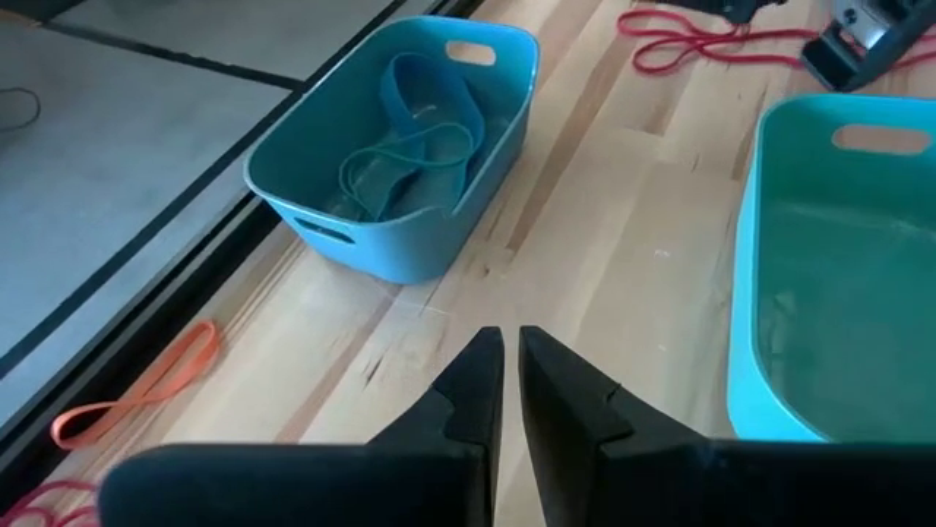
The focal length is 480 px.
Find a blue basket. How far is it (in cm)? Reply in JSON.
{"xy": [404, 248], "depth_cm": 20.5}
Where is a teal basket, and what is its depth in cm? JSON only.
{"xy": [834, 314], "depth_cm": 19.9}
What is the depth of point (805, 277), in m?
0.210
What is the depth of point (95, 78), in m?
2.236
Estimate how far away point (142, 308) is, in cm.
23.2
